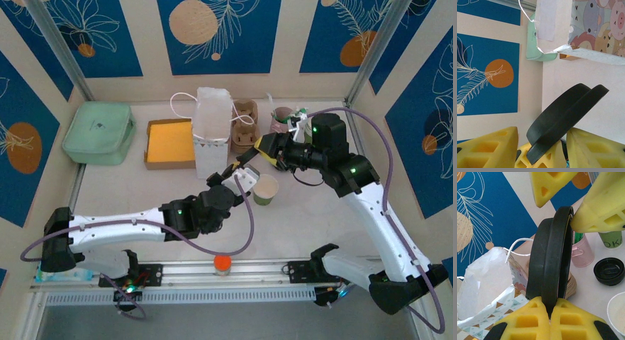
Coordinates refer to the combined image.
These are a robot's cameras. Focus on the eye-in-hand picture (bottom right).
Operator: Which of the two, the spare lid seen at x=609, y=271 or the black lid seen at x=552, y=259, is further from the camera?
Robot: the spare lid
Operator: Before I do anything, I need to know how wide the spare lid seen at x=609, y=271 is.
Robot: roughly 0.087 m
